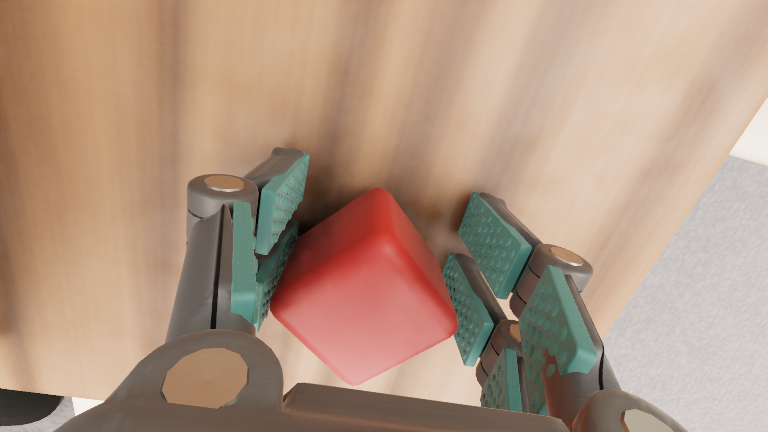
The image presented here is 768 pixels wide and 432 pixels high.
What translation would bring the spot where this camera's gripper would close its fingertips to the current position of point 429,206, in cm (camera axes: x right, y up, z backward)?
(2.1, 1.5, -1.1)

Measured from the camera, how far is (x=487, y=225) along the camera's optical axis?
11.9 centimetres

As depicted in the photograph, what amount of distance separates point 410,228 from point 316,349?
54mm

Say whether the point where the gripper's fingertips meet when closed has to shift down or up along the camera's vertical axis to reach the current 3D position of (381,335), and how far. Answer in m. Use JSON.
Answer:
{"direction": "down", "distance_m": 0.028}

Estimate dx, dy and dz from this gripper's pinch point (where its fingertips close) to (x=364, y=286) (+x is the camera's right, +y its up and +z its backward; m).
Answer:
(-0.004, -0.010, 0.032)

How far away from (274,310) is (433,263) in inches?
2.36

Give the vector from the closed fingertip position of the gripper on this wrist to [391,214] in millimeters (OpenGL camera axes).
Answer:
(4, 11, 19)

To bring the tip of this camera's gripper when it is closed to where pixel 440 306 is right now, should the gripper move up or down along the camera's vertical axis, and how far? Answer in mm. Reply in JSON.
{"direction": "down", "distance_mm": 18}

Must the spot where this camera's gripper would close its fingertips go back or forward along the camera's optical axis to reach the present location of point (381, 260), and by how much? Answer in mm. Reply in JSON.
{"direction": "back", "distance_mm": 35}

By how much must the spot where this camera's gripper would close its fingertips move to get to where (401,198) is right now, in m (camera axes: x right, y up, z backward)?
(0.009, 0.018, -0.009)

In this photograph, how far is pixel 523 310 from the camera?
9.4cm

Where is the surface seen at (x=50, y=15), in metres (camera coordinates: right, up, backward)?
(-0.108, 0.065, -0.107)

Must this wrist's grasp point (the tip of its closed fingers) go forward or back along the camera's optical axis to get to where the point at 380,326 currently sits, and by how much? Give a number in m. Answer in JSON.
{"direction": "back", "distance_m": 0.025}

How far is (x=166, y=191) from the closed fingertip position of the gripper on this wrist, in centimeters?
8.9

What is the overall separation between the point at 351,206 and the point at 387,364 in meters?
0.058

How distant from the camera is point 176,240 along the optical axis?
0.142 metres

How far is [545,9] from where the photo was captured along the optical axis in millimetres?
111

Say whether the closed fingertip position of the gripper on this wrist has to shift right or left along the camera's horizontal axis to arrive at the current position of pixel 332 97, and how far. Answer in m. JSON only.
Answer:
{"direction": "left", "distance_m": 0.017}

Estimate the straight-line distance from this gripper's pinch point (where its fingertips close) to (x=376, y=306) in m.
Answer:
0.033

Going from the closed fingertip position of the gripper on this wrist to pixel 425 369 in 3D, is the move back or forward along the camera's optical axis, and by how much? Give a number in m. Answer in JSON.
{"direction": "forward", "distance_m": 0.051}
